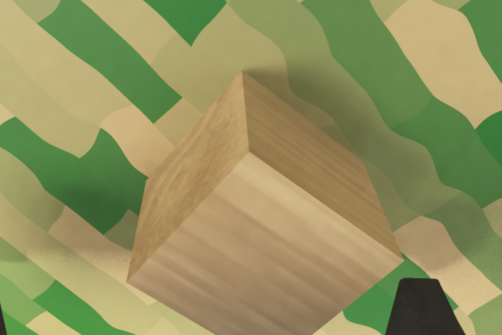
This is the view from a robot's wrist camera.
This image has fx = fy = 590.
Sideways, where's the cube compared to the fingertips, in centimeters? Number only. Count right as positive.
+1.0
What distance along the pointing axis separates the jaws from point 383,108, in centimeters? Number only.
2.7
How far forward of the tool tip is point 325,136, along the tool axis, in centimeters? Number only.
2.4
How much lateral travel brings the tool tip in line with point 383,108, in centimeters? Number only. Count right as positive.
+3.5
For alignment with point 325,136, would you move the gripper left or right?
right
